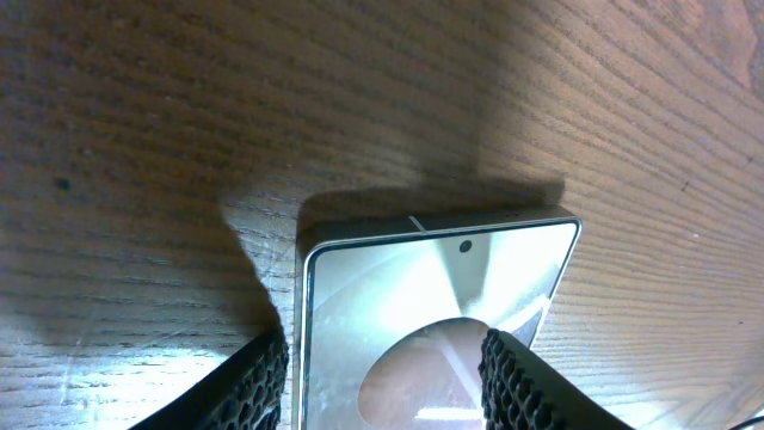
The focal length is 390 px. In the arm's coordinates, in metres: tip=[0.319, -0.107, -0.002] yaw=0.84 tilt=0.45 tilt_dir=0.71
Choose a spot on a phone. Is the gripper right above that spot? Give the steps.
Phone: at (414, 281)
Spot straight below the gripper: (378, 347)
Offset right in the picture ≈ 0.009 m
Offset up in the picture ≈ 0.019 m
Picture right, in the arm's axes = (cos(yaw), sin(yaw)) = (cos(0.84), sin(0.84)) = (0.667, 0.745)
Picture up, in the arm's axes = (-sin(yaw), cos(yaw)) = (-0.745, 0.667)
Move = offset right × picture right + offset up × picture up = 0.009 × (0.667, 0.745) + 0.019 × (-0.745, 0.667) = (-0.008, 0.019) m
Target = tip + move = (0.319, -0.107) + (-0.008, 0.019) = (0.311, -0.088) m
Length of the move = √((-0.008)² + 0.019²) = 0.021 m
Lined up (within 0.02 m)? 0.021 ≥ 0.02, so no
